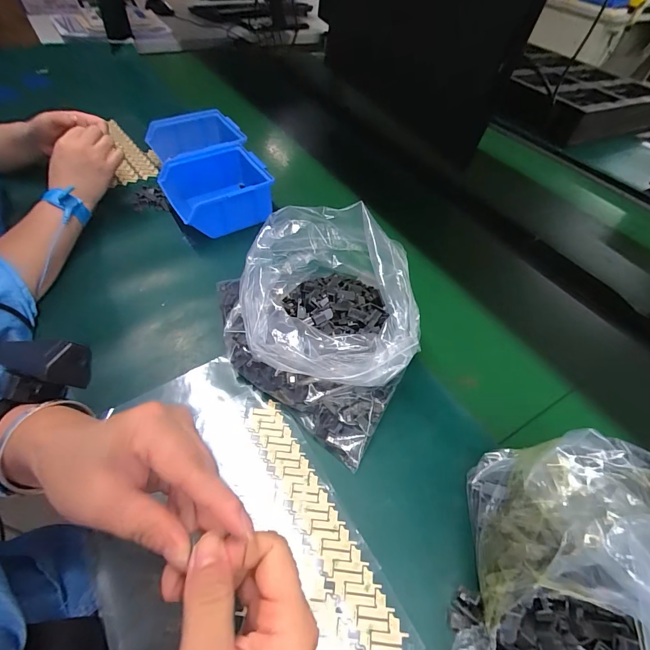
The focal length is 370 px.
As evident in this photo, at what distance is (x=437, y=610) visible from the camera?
274 millimetres

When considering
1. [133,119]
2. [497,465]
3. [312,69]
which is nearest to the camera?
[497,465]

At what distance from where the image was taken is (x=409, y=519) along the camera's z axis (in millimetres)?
310

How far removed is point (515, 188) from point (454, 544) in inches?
24.21

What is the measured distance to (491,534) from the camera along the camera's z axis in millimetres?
273

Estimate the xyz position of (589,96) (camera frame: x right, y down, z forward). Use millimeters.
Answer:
(657, -569, 918)

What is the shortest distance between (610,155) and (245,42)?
1.07 metres

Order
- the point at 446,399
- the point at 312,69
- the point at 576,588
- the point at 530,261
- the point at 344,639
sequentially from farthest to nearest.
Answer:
1. the point at 312,69
2. the point at 530,261
3. the point at 446,399
4. the point at 344,639
5. the point at 576,588

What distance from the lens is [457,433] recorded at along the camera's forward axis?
36.3 cm

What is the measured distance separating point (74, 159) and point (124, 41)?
0.70 metres

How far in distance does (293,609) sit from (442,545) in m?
0.18

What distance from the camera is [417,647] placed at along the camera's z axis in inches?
10.30

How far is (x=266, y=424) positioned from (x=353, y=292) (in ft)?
0.58

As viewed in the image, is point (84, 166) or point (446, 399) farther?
point (84, 166)

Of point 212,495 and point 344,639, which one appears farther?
point 344,639

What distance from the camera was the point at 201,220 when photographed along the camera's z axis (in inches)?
19.81

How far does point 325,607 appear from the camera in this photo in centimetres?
27.2

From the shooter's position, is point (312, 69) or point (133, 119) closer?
point (133, 119)

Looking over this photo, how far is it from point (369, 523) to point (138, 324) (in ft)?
1.09

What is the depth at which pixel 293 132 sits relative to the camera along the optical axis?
2.871 feet

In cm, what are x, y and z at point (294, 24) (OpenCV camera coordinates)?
(-10.3, -103.5, 127.0)

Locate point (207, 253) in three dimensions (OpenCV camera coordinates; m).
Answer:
(-0.163, -0.099, 0.513)

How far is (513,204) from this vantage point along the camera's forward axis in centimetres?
65.8
